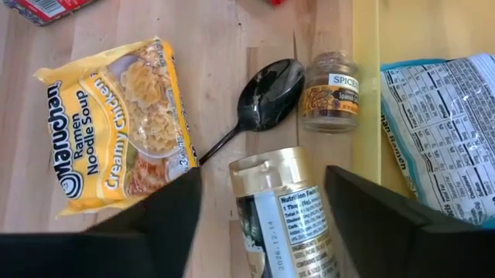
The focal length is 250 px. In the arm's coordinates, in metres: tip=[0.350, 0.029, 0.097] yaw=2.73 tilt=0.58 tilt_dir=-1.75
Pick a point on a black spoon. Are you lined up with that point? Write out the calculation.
Black spoon: at (263, 100)
Going straight down, the gripper lands at: (273, 182)
Error right in the image: about -0.009 m
Error up in the image: about 0.066 m
Image right, in the arm's axes = (cos(yaw), sin(yaw)) = (cos(2.73), sin(2.73)) = (-0.916, 0.400)
Image up, in the arm's axes = (-sin(yaw), cos(yaw)) = (-0.400, -0.916)
Move = error right * image right + error up * image up = -0.009 * (-0.916, 0.400) + 0.066 * (-0.400, -0.916) = (-0.018, -0.064) m
New position = tip + move = (0.350, 0.029) + (-0.018, -0.064) = (0.332, -0.035) m
Distance to move = sqrt((-0.018)^2 + (-0.064)^2) = 0.066 m
Lined up (within 0.02 m)? 0.066 >= 0.02, so no
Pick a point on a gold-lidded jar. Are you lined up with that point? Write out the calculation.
Gold-lidded jar: at (282, 205)
Going straight down, the gripper lands at: (273, 182)
Error right in the image: about 0.005 m
Error up in the image: about -0.013 m
Image right, in the arm's axes = (cos(yaw), sin(yaw)) = (cos(2.73), sin(2.73)) = (-0.916, 0.400)
Image up, in the arm's axes = (-sin(yaw), cos(yaw)) = (-0.400, -0.916)
Move = error right * image right + error up * image up = 0.005 * (-0.916, 0.400) + (-0.013) * (-0.400, -0.916) = (0.001, 0.014) m
New position = tip + move = (0.350, 0.029) + (0.001, 0.014) = (0.351, 0.043) m
Distance to move = sqrt(0.001^2 + 0.014^2) = 0.014 m
Lined up (within 0.02 m)? 0.014 < 0.02, so yes
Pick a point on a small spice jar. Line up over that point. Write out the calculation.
Small spice jar: at (332, 91)
Going straight down, the gripper lands at: (273, 182)
Error right in the image: about 0.042 m
Error up in the image: about 0.064 m
Image right, in the arm's axes = (cos(yaw), sin(yaw)) = (cos(2.73), sin(2.73)) = (-0.916, 0.400)
Image up, in the arm's axes = (-sin(yaw), cos(yaw)) = (-0.400, -0.916)
Move = error right * image right + error up * image up = 0.042 * (-0.916, 0.400) + 0.064 * (-0.400, -0.916) = (-0.064, -0.042) m
New position = tip + move = (0.350, 0.029) + (-0.064, -0.042) = (0.286, -0.013) m
Distance to move = sqrt((-0.064)^2 + (-0.042)^2) = 0.077 m
Lined up to begin with (within 0.02 m)? 0.077 >= 0.02, so no
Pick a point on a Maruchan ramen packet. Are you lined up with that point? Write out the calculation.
Maruchan ramen packet: at (116, 123)
Going straight down, the gripper lands at: (273, 182)
Error right in the image: about -0.121 m
Error up in the image: about 0.044 m
Image right, in the arm's axes = (cos(yaw), sin(yaw)) = (cos(2.73), sin(2.73)) = (-0.916, 0.400)
Image up, in the arm's axes = (-sin(yaw), cos(yaw)) = (-0.400, -0.916)
Move = error right * image right + error up * image up = -0.121 * (-0.916, 0.400) + 0.044 * (-0.400, -0.916) = (0.093, -0.089) m
New position = tip + move = (0.350, 0.029) + (0.093, -0.089) = (0.443, -0.060) m
Distance to move = sqrt(0.093^2 + (-0.089)^2) = 0.129 m
Lined up (within 0.02 m)? 0.129 >= 0.02, so no
